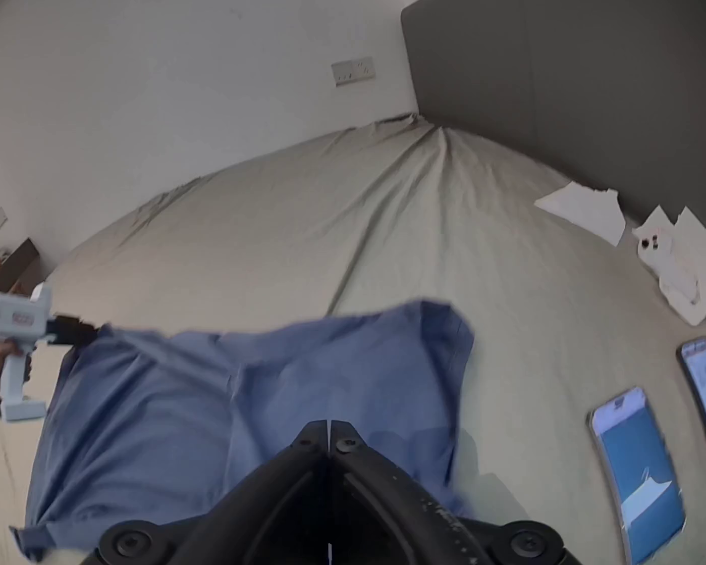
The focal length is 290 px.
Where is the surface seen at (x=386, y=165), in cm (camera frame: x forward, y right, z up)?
(68.1, 8.6, 29.4)

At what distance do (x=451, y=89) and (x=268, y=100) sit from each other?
2.367 feet

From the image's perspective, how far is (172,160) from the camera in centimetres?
105.0

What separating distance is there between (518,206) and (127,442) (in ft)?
2.186

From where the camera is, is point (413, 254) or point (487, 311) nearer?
point (487, 311)

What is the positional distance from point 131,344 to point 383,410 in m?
0.372

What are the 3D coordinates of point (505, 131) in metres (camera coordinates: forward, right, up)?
(0.636, 0.411, 0.408)

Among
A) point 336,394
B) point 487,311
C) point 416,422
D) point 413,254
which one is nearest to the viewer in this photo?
point 416,422

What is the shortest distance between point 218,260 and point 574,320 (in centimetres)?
55.9

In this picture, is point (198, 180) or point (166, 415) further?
point (198, 180)

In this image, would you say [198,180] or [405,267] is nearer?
[405,267]

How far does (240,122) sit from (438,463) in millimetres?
1306

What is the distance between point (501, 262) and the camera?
0.343 metres

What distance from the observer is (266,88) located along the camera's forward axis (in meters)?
0.982

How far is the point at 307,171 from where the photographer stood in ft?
2.586

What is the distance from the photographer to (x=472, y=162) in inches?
24.06

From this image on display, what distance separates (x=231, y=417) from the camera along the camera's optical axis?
24.4 centimetres

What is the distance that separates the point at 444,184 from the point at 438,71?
63.0 cm

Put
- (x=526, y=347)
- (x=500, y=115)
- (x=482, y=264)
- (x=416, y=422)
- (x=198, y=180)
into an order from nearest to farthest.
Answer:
(x=416, y=422)
(x=526, y=347)
(x=482, y=264)
(x=500, y=115)
(x=198, y=180)

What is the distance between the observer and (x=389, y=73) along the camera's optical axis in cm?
103.6

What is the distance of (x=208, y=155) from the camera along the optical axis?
1087 millimetres

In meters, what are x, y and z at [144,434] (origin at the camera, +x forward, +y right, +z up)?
(0.237, -0.238, -0.172)

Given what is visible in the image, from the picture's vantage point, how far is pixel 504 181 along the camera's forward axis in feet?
1.684
